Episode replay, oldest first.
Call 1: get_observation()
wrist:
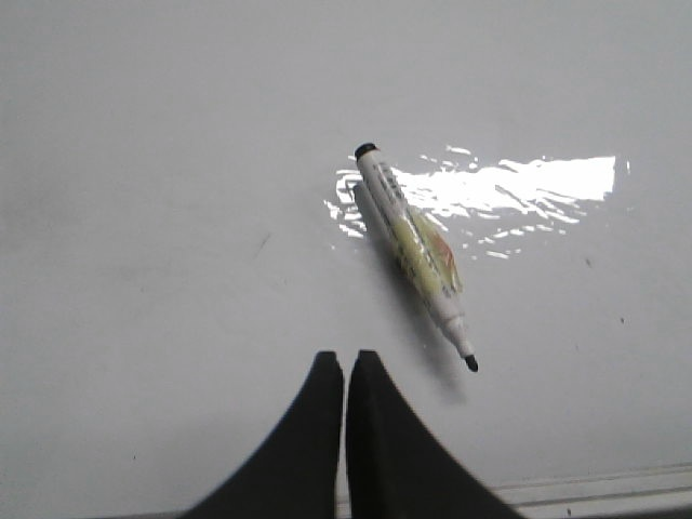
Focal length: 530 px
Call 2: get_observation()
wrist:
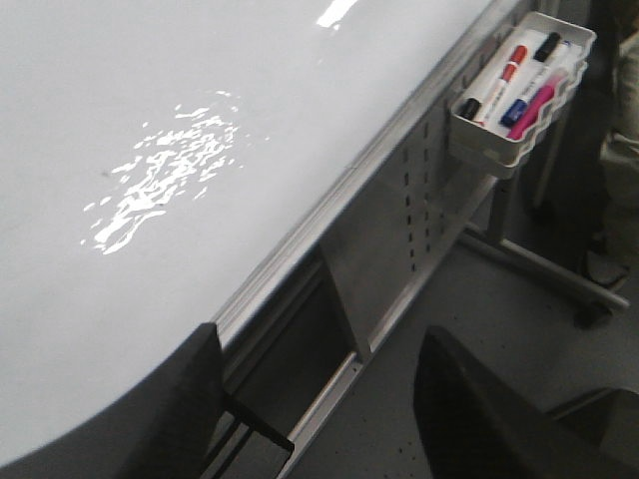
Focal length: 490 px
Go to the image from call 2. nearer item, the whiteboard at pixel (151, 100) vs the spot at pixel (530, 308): whiteboard at pixel (151, 100)
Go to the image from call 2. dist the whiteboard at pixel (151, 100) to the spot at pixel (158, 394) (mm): 236
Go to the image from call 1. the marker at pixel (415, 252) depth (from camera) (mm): 270
